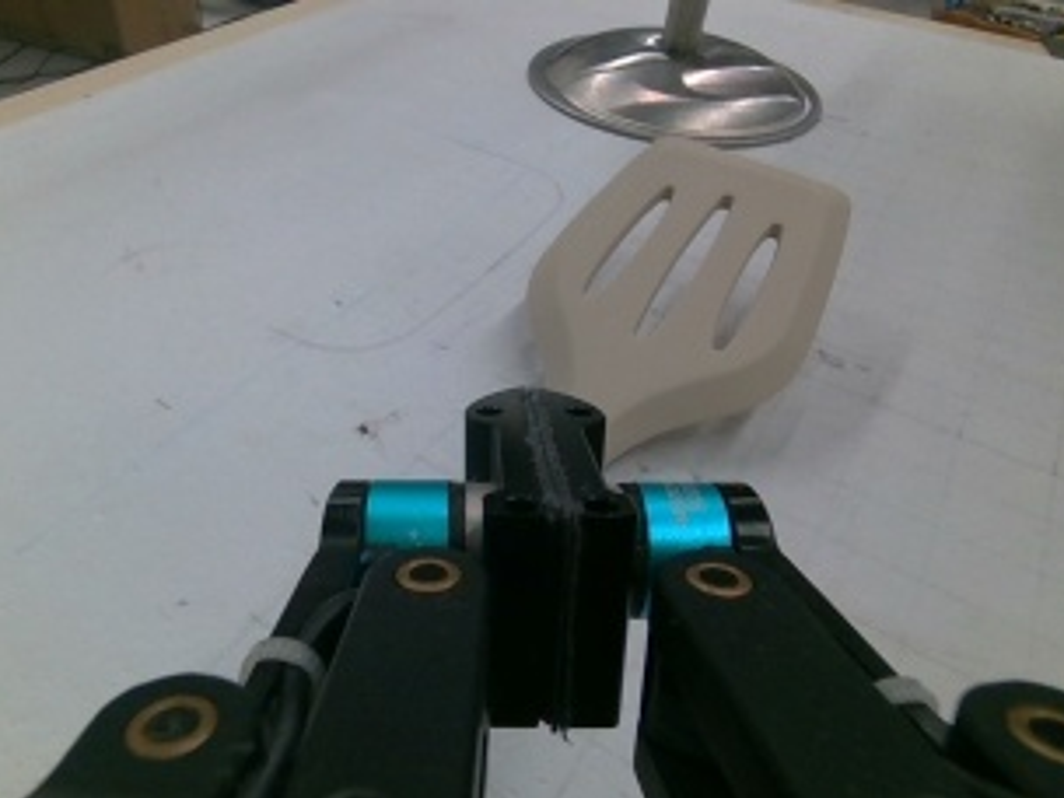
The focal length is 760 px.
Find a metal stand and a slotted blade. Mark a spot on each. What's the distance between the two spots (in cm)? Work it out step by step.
Metal stand: at (649, 82), depth ~ 38.1 cm
Slotted blade: at (680, 365), depth ~ 20.0 cm
Difference across the image ~ 16.0 cm
Depth difference = 38.1 - 20.0 = 18.1 cm
Straight-line distance = sqrt(difference across the image**2 + depth difference**2) = sqrt(16.0**2 + 18.1**2) = 24.2 cm
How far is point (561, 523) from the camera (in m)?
0.073
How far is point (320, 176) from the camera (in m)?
0.307
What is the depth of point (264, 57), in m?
0.396
